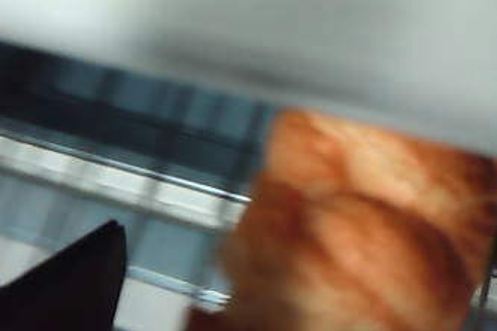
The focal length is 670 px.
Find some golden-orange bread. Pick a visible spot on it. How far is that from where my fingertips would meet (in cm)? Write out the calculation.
Where the fingertips would meet: at (315, 241), depth: about 12.3 cm
Golden-orange bread: at (352, 257), depth: about 11.8 cm
Ahead = object depth - fingertip depth = 11.8 - 12.3 = -0.5 cm
Right of the fingertips: about 0.6 cm
Down from the fingertips: about 0.1 cm
Straight-line distance = sqrt(ahead^2 + right^2 + down^2) = sqrt((-0.5)^2 + 0.6^2 + 0.1^2) = 0.8 cm
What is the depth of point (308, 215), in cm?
12.3
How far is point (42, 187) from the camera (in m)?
0.27
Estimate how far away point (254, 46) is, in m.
0.06
